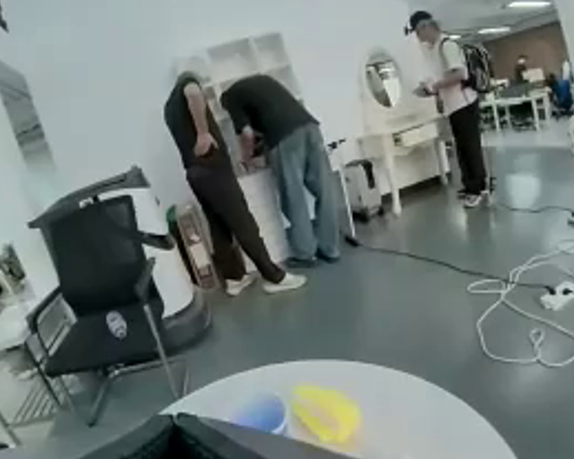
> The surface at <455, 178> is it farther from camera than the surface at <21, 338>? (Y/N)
Y
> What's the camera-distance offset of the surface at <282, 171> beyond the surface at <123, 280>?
0.89 m
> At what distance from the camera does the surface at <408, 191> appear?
3.78 m
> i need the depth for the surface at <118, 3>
2.41 m
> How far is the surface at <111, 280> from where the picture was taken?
1.39 m
